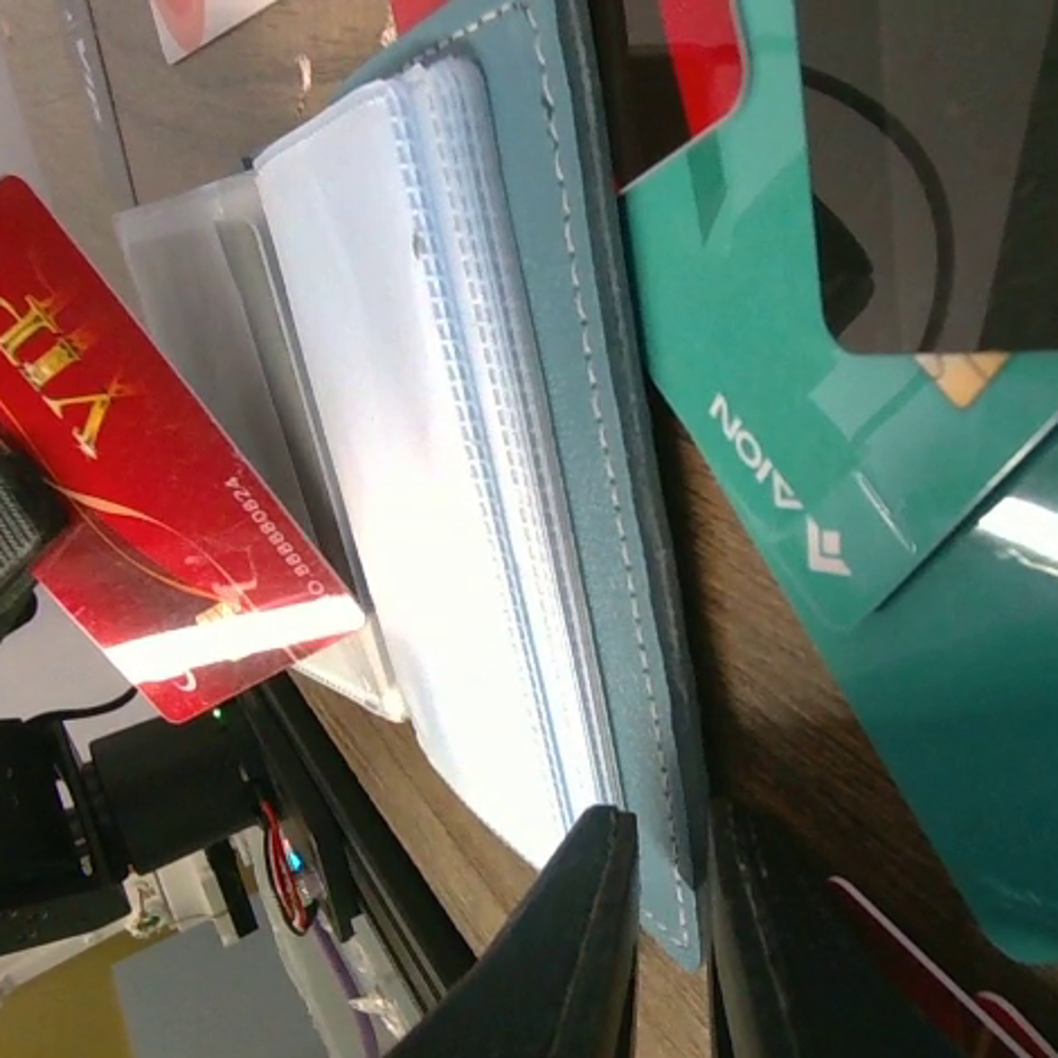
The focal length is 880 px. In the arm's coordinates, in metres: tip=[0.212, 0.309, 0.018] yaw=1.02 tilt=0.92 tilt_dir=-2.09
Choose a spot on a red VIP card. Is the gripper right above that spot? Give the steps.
Red VIP card: at (185, 572)
Spot straight below the gripper: (676, 856)
Gap right in the picture ≈ -0.102 m
Gap up in the picture ≈ 0.000 m
Picture right, in the arm's axes = (cos(yaw), sin(yaw)) = (cos(1.02), sin(1.02)) = (0.523, 0.852)
Picture up, in the arm's axes = (-sin(yaw), cos(yaw)) = (-0.852, 0.523)
Move = gap right × picture right + gap up × picture up = -0.102 × (0.523, 0.852) + 0.000 × (-0.852, 0.523) = (-0.053, -0.087) m
New position = tip + move = (0.212, 0.309) + (-0.053, -0.087) = (0.159, 0.222) m
Distance to move = √((-0.053)² + (-0.087)²) = 0.102 m
Lined up (within 0.02 m)? 0.102 ≥ 0.02, so no
